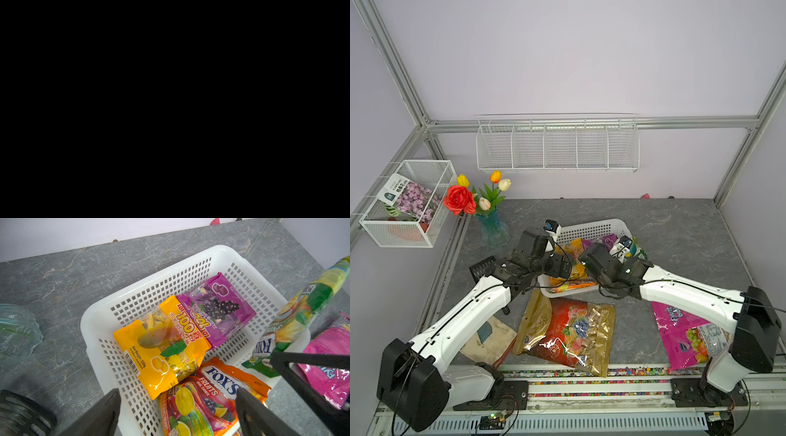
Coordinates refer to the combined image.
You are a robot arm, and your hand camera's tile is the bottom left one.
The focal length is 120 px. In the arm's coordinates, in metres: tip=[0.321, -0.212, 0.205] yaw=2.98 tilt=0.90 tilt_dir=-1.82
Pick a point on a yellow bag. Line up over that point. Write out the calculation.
Yellow bag: at (155, 350)
Going straight down, the gripper lands at: (168, 388)
Gap right in the picture ≈ -0.026 m
Gap up in the picture ≈ 0.060 m
Picture right, in the arm's axes = (cos(yaw), sin(yaw)) = (cos(2.98), sin(2.98)) = (-0.987, 0.161)
Picture up, in the arm's axes = (-sin(yaw), cos(yaw)) = (-0.161, -0.987)
Move = gap right × picture right + gap up × picture up = -0.026 × (-0.987, 0.161) + 0.060 × (-0.161, -0.987) = (0.016, -0.063) m
New position = tip + move = (0.321, -0.212) + (0.016, -0.063) = (0.337, -0.275) m
Distance to move = √(0.016² + (-0.063)²) = 0.065 m
Lined up before the move (within 0.02 m)? 0.065 ≥ 0.02, so no
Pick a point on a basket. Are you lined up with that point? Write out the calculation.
Basket: at (151, 280)
Going straight down, the gripper lands at: (168, 388)
Gap right in the picture ≈ -0.039 m
Gap up in the picture ≈ 0.179 m
Picture right, in the arm's axes = (cos(yaw), sin(yaw)) = (cos(2.98), sin(2.98)) = (-0.987, 0.161)
Picture up, in the arm's axes = (-sin(yaw), cos(yaw)) = (-0.161, -0.987)
Move = gap right × picture right + gap up × picture up = -0.039 × (-0.987, 0.161) + 0.179 × (-0.161, -0.987) = (0.010, -0.183) m
New position = tip + move = (0.321, -0.212) + (0.010, -0.183) = (0.331, -0.395) m
Distance to move = √(0.010² + (-0.183)²) = 0.183 m
Lined up (within 0.02 m)? 0.183 ≥ 0.02, so no
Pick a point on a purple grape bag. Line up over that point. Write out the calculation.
Purple grape bag: at (218, 308)
Going straight down, the gripper lands at: (168, 388)
Gap right in the picture ≈ 0.106 m
Gap up in the picture ≈ 0.151 m
Picture right, in the arm's axes = (cos(yaw), sin(yaw)) = (cos(2.98), sin(2.98)) = (-0.987, 0.161)
Picture up, in the arm's axes = (-sin(yaw), cos(yaw)) = (-0.161, -0.987)
Move = gap right × picture right + gap up × picture up = 0.106 × (-0.987, 0.161) + 0.151 × (-0.161, -0.987) = (-0.129, -0.132) m
New position = tip + move = (0.321, -0.212) + (-0.129, -0.132) = (0.192, -0.344) m
Distance to move = √((-0.129)² + (-0.132)²) = 0.185 m
Lined up before the move (within 0.02 m)? 0.185 ≥ 0.02, so no
